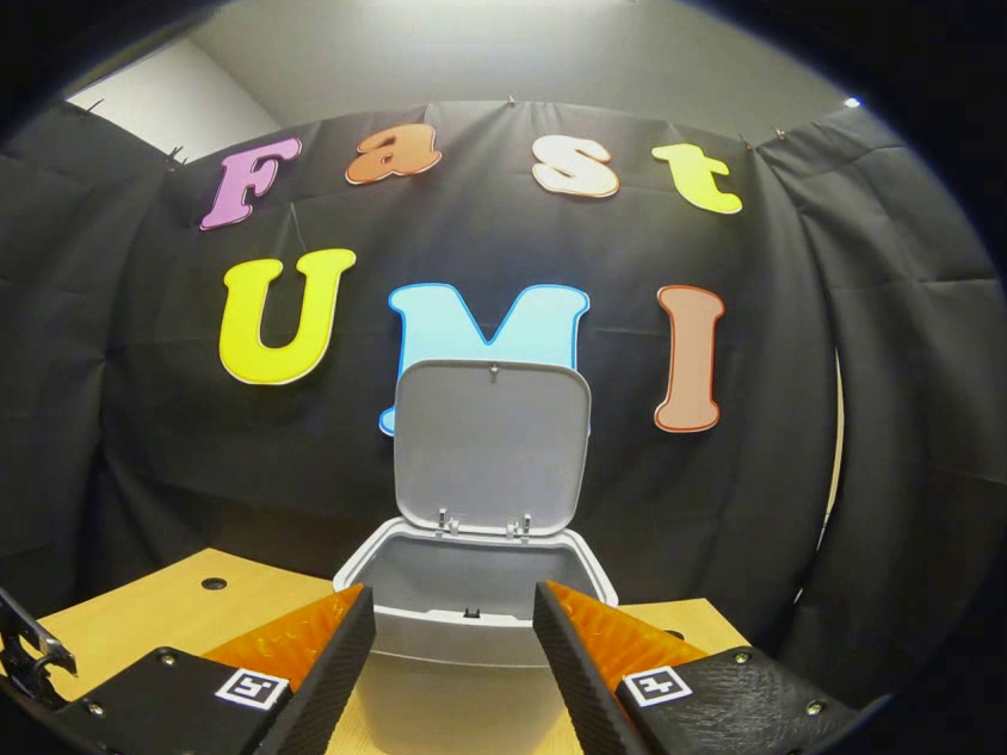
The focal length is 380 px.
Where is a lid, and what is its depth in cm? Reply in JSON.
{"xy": [489, 456], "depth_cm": 37.8}
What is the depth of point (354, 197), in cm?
62.8
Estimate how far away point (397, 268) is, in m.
0.620
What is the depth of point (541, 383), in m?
0.349
